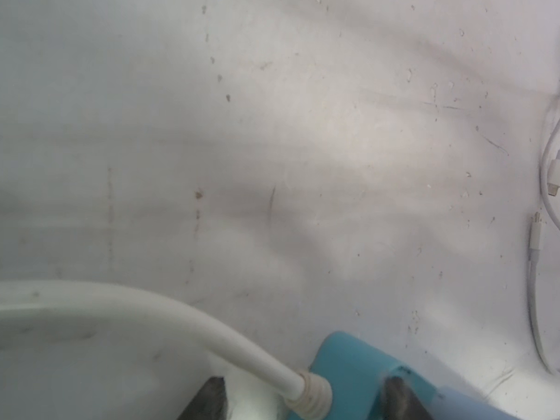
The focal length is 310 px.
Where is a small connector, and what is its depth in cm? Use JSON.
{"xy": [557, 166], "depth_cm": 23.0}
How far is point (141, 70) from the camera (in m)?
0.087
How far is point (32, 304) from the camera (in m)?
0.075
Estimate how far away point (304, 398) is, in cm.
10.6
